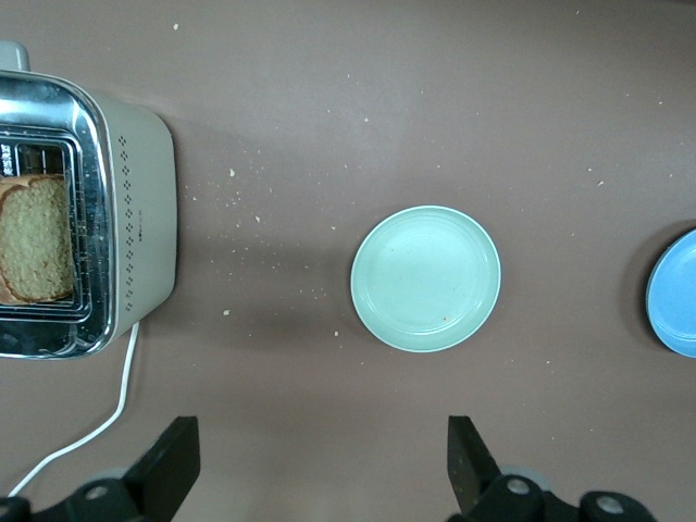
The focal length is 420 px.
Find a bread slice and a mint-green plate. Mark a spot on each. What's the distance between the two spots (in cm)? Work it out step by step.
Bread slice: at (35, 225), depth ~ 34.4 cm
Mint-green plate: at (426, 266), depth ~ 56.3 cm
Offset across the image ~ 36.2 cm
Depth offset = 56.3 - 34.4 = 21.9 cm
Total distance = sqrt(offset across the image**2 + depth offset**2) = sqrt(36.2**2 + 21.9**2) = 42.3 cm
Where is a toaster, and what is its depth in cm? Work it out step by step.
Pixel: (110, 147)
Edge pixels: (88, 92), (88, 353)
Size in the image = 353 - 92 = 261 px
True size ~ 22.9 cm
Distance from the camera = focal length * true size / size in the image = 420 * 22.9 / 261 = 36.9 cm
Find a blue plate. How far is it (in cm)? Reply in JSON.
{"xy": [670, 298], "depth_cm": 58.9}
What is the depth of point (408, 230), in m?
0.548
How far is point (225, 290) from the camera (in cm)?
56.1
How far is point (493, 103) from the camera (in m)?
0.529
